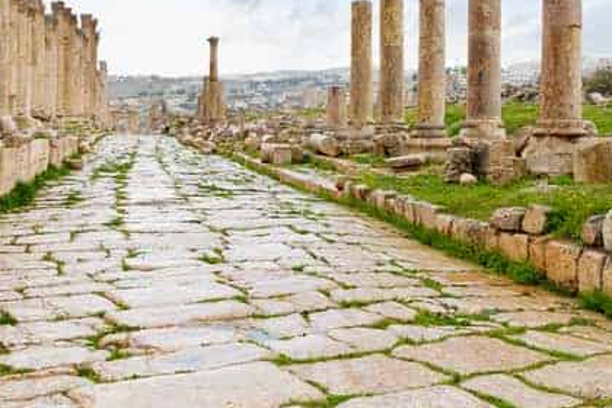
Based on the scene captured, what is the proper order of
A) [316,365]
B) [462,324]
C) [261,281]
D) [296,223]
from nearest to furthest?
[316,365]
[462,324]
[261,281]
[296,223]

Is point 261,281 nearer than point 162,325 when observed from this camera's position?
No

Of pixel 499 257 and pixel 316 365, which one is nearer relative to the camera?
pixel 316 365

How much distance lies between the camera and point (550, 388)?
458cm

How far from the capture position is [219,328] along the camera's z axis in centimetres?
554

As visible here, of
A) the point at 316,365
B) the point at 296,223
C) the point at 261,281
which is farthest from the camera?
the point at 296,223

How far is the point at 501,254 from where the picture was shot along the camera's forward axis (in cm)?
801

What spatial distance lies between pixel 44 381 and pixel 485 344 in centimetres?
275

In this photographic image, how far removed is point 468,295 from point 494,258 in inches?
51.3

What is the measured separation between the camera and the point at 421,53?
695 inches

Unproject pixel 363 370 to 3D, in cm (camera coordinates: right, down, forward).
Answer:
(31, 93, 473)

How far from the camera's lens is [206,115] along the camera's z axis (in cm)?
4702

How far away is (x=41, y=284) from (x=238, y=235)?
3.33 meters

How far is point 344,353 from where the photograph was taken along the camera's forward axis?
5048 millimetres

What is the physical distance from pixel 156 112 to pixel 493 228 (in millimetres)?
62037

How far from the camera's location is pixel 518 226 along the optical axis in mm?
7916

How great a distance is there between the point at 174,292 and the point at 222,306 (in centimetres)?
60

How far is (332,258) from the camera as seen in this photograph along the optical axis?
27.1 feet

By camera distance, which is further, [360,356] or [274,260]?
[274,260]

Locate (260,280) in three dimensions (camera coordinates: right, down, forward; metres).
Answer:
(-0.42, 0.66, 7.12)

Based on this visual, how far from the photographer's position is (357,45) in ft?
73.9

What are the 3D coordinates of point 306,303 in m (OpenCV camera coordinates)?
(-0.02, 0.76, 6.33)

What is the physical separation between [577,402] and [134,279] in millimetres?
3901
